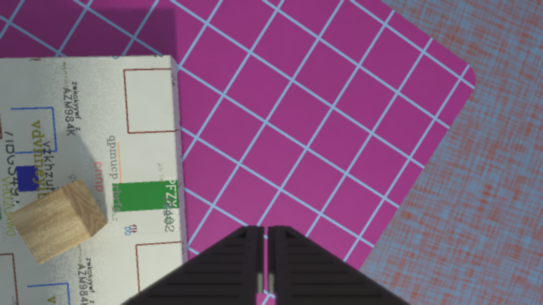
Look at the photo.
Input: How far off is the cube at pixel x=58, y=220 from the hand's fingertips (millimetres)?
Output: roughly 160 millimetres
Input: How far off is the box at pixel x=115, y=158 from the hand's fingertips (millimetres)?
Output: roughly 172 millimetres
